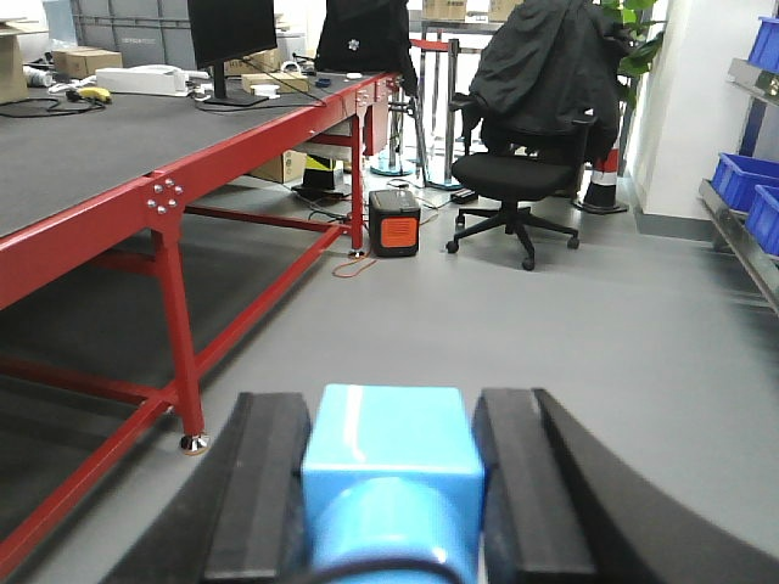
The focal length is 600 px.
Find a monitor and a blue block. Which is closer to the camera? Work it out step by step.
Monitor: pixel (231, 29), depth ≈ 198.4 cm
Blue block: pixel (393, 471), depth ≈ 8.6 cm
Comparison: 8.6 < 198.4
Closer to the camera: blue block
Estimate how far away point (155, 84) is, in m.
2.172
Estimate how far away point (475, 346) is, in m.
2.162
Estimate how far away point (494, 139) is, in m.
3.025
